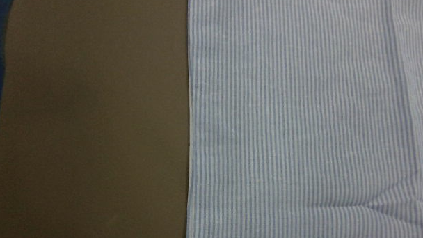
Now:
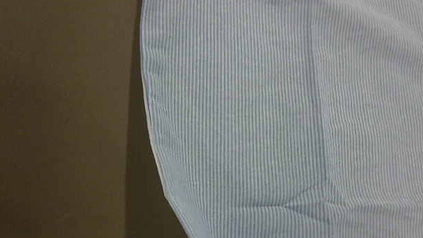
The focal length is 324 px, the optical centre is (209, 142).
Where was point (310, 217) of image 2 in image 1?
[398, 219]
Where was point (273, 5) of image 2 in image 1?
out of view
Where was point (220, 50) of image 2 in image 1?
[282, 22]
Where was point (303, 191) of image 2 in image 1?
[389, 188]
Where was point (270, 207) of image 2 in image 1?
[350, 207]
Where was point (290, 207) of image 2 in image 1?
[374, 206]
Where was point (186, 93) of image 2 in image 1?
[245, 73]
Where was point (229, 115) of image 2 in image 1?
[296, 98]
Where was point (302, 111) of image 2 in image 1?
[383, 92]
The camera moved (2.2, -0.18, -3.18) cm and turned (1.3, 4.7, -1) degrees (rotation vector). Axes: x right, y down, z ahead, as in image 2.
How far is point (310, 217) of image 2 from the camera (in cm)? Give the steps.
In image 1: (398, 219)
Lens distortion: small
With the camera's turn undone = (398, 219) rotated by (-1.3, -4.7, 1) degrees = (364, 226)
Shift in x = 364 - 310 = 54 px
Pixels from centre = 364 - 209 = 155 px
Depth = (focal length * move right - pixels from centre * move ahead) / shift = (324 * 2.2 - 155 * (-3.18)) / 54 = (712.8 - (-492.9)) / 54 = 1205.7 / 54 = 22.3 cm
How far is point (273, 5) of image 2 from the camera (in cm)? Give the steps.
In image 1: out of view, so can't triangulate
Depth ≈ 25.1 cm
